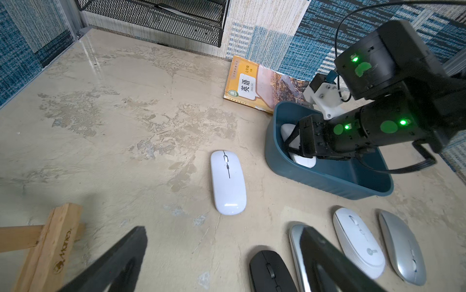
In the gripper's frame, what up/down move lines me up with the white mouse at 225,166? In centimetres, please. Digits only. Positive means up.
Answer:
-8
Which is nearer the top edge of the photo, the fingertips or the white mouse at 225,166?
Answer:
the white mouse at 225,166
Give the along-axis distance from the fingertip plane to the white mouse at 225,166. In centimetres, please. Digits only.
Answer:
17
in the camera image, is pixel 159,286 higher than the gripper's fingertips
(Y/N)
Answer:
N
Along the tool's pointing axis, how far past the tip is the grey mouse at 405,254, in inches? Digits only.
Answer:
4
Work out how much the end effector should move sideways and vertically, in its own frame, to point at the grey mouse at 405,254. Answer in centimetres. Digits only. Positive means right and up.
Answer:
(+32, -21)
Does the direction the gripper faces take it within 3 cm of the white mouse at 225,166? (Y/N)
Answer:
N
